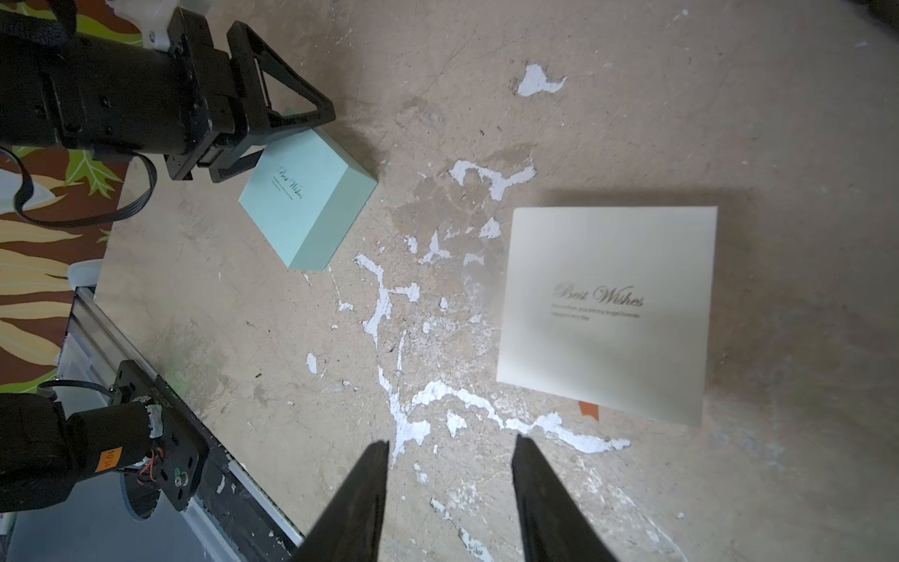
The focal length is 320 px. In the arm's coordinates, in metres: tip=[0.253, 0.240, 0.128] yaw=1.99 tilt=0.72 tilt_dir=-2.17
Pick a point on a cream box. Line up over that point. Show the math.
Cream box: at (607, 310)
Where the gripper would land: (527, 389)
Gap right in the picture ≈ 0.047 m
Gap up in the picture ≈ 0.045 m
Picture right, in the arm's axes = (cos(yaw), sin(yaw)) = (cos(1.99), sin(1.99)) = (-0.407, 0.913)
Picture up, in the arm's axes = (-sin(yaw), cos(yaw)) = (-0.913, -0.407)
Move = gap right × picture right + gap up × picture up = 0.047 × (-0.407, 0.913) + 0.045 × (-0.913, -0.407) = (-0.060, 0.025) m
New position = tip + move = (0.253, 0.240) + (-0.060, 0.025) = (0.193, 0.265) m
Distance to move = √((-0.060)² + 0.025²) = 0.065 m
Lined up before the move (within 0.02 m)? 0.065 ≥ 0.02, so no
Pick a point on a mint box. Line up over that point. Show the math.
Mint box: at (310, 199)
Where the gripper would land: (527, 389)
Gap right in the picture ≈ -0.160 m
Gap up in the picture ≈ 0.129 m
Picture right, in the arm's axes = (cos(yaw), sin(yaw)) = (cos(1.99), sin(1.99)) = (-0.407, 0.913)
Picture up, in the arm's axes = (-sin(yaw), cos(yaw)) = (-0.913, -0.407)
Move = gap right × picture right + gap up × picture up = -0.160 × (-0.407, 0.913) + 0.129 × (-0.913, -0.407) = (-0.053, -0.199) m
New position = tip + move = (0.253, 0.240) + (-0.053, -0.199) = (0.200, 0.041) m
Distance to move = √((-0.053)² + (-0.199)²) = 0.206 m
Lined up before the move (within 0.02 m)? 0.206 ≥ 0.02, so no
